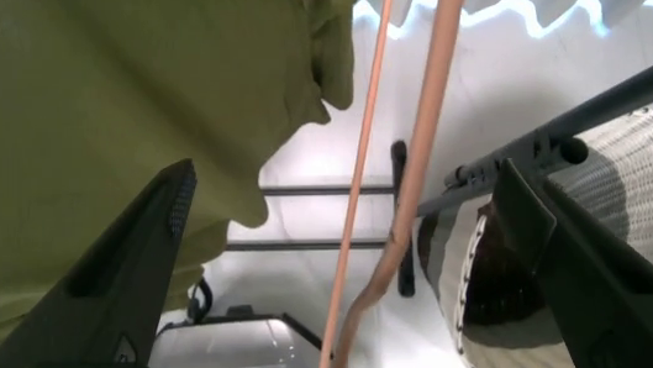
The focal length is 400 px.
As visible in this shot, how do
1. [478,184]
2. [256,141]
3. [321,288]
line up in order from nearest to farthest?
[256,141]
[478,184]
[321,288]

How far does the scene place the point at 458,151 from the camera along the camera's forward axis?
109.5 cm

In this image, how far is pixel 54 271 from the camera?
267mm

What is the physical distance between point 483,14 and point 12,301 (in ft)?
4.048

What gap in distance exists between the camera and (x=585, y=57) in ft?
3.749

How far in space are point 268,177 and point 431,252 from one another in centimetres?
46.1

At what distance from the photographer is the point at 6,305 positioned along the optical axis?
0.880 ft

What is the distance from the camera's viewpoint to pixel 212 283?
3.387 feet

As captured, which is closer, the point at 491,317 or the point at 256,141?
the point at 256,141

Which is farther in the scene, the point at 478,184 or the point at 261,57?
the point at 478,184

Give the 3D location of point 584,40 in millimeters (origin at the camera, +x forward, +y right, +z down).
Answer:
(1150, 737, -412)

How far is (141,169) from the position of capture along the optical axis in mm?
267

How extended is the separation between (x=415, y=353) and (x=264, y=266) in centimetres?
44.4

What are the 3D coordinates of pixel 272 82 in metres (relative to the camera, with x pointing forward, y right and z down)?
(0.358, -0.049, -0.092)

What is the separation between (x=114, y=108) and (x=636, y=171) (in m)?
0.880

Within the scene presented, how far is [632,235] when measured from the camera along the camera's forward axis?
0.749m

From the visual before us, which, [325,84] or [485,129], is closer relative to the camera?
[325,84]

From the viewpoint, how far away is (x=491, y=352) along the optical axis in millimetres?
707

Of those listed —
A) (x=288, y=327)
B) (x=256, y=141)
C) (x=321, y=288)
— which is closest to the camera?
(x=256, y=141)

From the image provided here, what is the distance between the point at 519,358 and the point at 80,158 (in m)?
0.714

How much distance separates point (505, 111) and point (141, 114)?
1076 millimetres

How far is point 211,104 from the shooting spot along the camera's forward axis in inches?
11.76

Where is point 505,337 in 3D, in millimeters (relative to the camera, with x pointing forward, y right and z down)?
(783, 348, 299)
